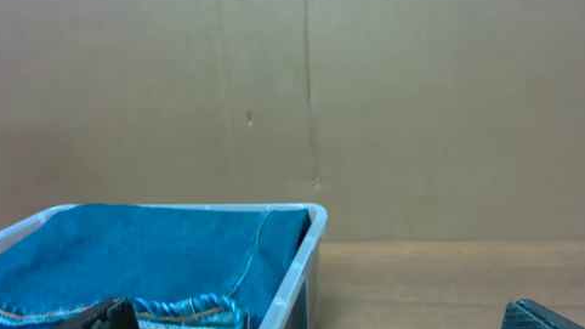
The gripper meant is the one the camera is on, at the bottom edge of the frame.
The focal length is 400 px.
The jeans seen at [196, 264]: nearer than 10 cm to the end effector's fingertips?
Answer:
No.
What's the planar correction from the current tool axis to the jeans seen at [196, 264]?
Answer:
Left by 12.1 cm, down by 16.3 cm.
